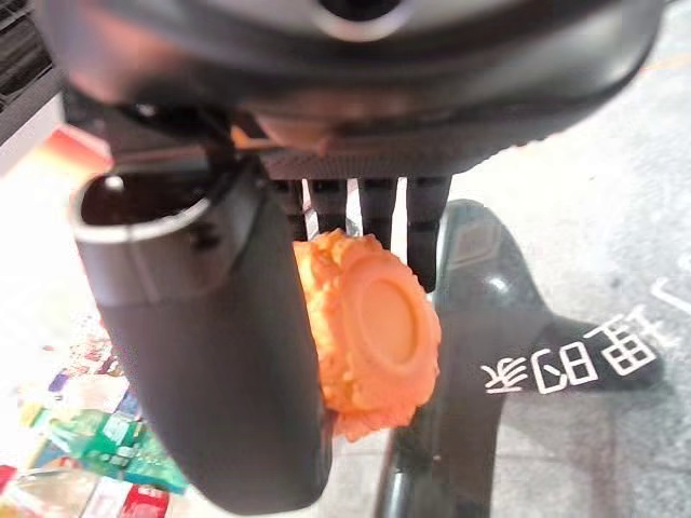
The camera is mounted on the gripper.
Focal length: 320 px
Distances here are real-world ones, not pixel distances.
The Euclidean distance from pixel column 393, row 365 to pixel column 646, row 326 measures 138 millimeters.
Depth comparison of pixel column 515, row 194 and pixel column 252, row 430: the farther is pixel column 515, row 194.
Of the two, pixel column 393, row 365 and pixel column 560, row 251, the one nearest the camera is pixel column 393, row 365.
